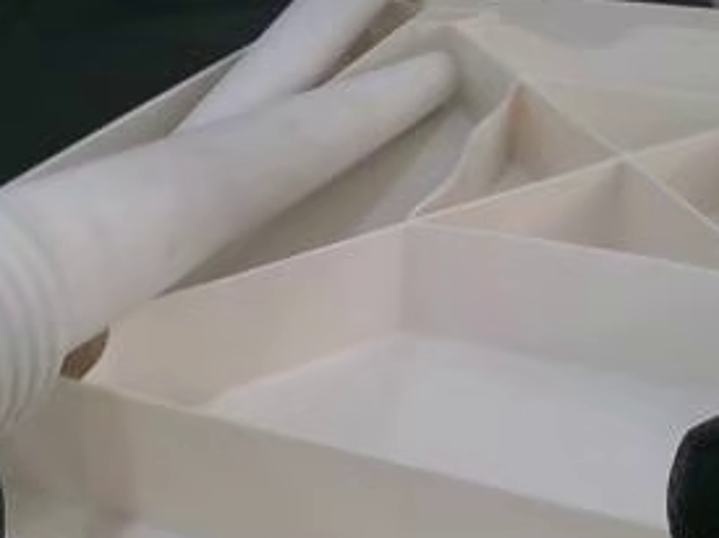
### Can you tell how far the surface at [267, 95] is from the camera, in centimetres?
Close to 37 centimetres.

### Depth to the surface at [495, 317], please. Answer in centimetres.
I'd estimate 29 centimetres.

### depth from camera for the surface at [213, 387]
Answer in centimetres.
Depth: 26 centimetres.

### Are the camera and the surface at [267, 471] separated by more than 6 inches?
Yes.

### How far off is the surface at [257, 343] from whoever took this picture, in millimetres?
About 270 millimetres from the camera.

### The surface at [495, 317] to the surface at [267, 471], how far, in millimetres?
Around 98 millimetres.

